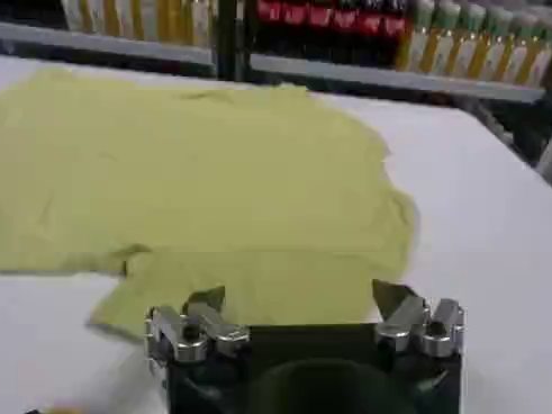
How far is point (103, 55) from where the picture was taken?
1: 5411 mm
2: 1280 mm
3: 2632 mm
2: 1280 mm
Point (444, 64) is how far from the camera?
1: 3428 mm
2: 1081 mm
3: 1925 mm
2: 1081 mm
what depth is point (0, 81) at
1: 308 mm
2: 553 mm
2: 553 mm
